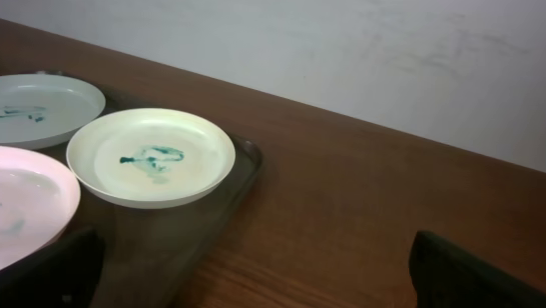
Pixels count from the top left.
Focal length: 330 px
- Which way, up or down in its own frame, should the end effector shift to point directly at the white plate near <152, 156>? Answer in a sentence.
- For pointing at the white plate near <152, 156>, the required vertical shift in the end effector's frame is down.
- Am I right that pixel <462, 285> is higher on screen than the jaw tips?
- No.
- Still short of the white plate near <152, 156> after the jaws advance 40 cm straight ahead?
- no
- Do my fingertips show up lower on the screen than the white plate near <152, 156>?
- Yes.
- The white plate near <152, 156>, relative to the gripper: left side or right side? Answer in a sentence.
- For alignment with the white plate near <152, 156>, the direction of travel is left.
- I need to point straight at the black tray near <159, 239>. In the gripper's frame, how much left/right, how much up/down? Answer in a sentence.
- The in-plane displacement from the gripper axis to the black tray near <159, 239> amounts to 8.8 cm left and 14.3 cm down.
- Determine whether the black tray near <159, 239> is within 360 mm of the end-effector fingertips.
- yes
